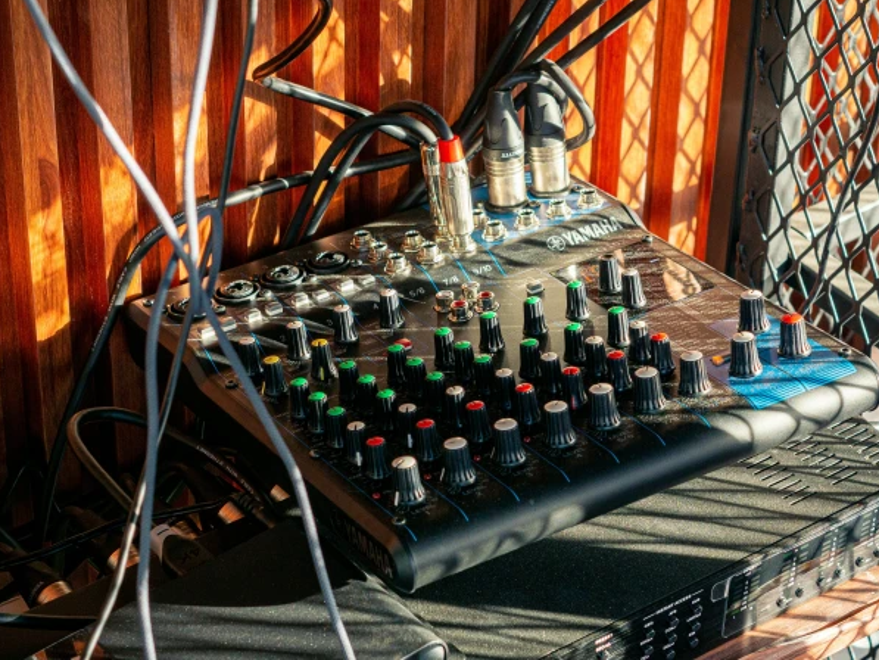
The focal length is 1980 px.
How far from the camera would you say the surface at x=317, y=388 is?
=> 90 centimeters.
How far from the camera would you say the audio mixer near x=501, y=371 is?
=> 89 centimeters.
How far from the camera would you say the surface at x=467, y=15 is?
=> 105 centimeters.
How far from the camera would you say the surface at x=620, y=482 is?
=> 85 centimeters.
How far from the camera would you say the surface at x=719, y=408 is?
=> 89 centimeters.
